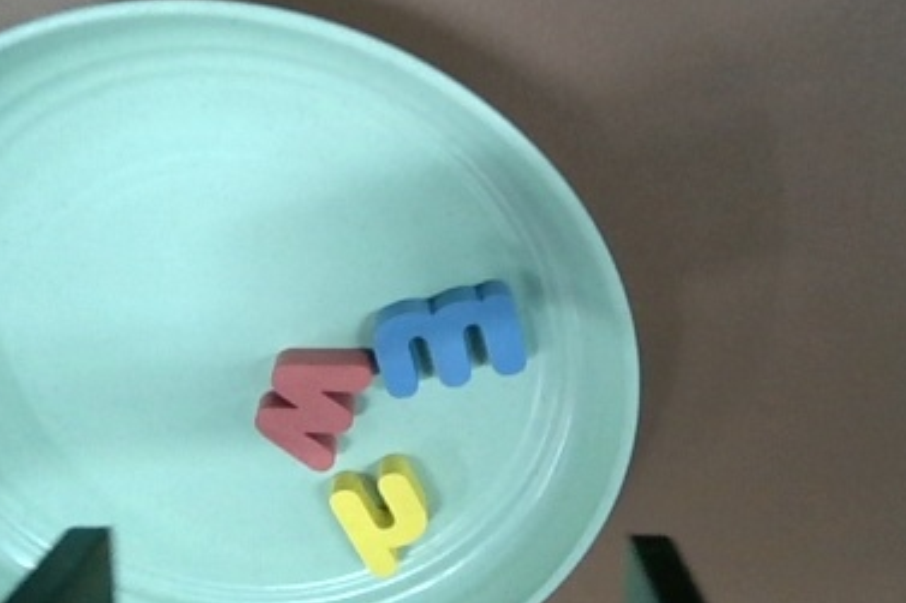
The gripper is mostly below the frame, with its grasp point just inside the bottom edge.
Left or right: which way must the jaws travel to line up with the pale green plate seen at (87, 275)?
left
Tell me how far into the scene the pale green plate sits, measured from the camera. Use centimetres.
approx. 23.3 centimetres
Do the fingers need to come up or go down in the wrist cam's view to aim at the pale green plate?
up
